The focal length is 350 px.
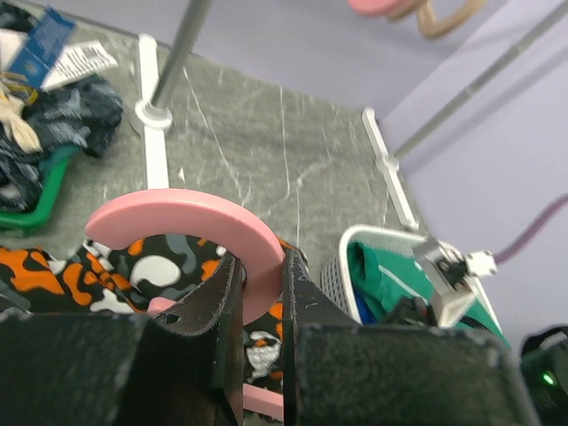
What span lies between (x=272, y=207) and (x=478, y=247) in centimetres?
51.2

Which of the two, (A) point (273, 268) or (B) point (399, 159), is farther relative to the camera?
(B) point (399, 159)

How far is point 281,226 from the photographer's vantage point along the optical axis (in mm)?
581

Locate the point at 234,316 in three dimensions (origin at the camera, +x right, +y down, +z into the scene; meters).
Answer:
(-0.012, 0.025, 0.087)

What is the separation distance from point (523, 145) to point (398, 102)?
0.35m

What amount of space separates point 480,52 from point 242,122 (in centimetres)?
58.7

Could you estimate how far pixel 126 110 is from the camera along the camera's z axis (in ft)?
1.73

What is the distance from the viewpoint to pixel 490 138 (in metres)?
0.77

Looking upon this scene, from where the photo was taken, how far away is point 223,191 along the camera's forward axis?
55.2cm

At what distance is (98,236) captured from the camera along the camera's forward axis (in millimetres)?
117

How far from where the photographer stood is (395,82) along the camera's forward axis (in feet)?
2.95

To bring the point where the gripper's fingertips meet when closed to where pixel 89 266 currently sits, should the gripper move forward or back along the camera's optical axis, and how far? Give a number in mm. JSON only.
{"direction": "forward", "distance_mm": 181}

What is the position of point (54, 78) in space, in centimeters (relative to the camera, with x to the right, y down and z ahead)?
(-27.0, -16.2, 40.6)

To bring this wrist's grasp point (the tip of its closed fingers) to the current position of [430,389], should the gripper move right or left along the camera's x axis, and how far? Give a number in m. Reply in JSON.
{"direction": "right", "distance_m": 0.019}

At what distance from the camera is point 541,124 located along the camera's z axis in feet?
2.28

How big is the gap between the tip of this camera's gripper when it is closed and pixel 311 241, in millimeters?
455

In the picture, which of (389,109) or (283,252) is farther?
(389,109)

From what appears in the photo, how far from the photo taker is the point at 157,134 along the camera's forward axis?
51.0 centimetres

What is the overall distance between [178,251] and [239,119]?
0.40 metres

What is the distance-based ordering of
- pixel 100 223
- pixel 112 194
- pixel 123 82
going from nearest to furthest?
pixel 100 223
pixel 112 194
pixel 123 82

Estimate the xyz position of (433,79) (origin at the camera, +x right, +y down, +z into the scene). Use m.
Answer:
(0.390, -0.352, 0.892)

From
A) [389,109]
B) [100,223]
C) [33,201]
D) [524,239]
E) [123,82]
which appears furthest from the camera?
[389,109]

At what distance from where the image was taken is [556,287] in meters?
0.67

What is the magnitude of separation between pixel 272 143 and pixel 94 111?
34.3cm

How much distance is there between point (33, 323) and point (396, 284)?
20.68 inches

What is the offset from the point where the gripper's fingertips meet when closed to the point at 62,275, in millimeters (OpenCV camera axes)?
(-200, 39, 173)

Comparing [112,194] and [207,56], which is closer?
[112,194]
